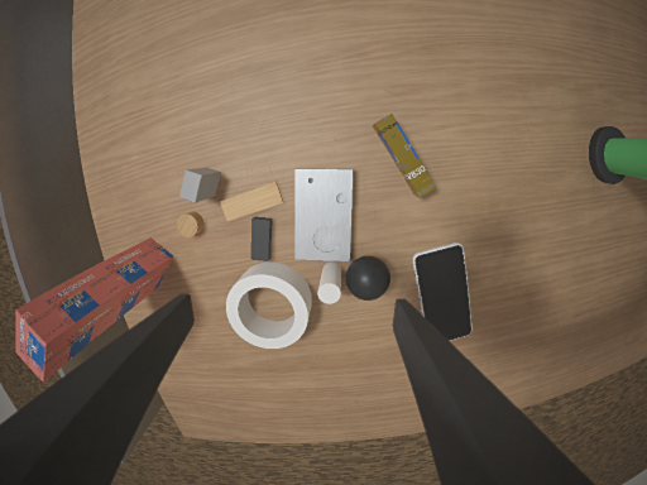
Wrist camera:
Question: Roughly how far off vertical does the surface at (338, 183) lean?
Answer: 90°

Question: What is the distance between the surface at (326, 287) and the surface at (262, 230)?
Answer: 11.6 cm

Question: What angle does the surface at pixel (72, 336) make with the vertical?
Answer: 0°

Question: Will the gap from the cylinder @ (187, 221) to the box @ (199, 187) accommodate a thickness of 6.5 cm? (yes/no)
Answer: no

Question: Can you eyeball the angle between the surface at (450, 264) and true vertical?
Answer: 90°

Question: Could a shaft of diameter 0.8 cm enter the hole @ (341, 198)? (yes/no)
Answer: yes

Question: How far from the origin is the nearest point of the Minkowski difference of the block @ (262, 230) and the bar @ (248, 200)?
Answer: 0.6 cm

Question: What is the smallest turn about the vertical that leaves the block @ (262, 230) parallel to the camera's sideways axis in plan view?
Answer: 85°

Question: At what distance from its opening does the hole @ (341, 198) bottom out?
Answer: 0.7 cm

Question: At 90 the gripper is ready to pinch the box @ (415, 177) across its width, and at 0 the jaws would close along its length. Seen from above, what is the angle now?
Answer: 56°

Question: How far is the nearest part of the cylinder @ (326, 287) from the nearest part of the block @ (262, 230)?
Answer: 7.2 cm

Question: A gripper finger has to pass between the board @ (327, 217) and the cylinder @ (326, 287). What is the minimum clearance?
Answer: 0.7 cm

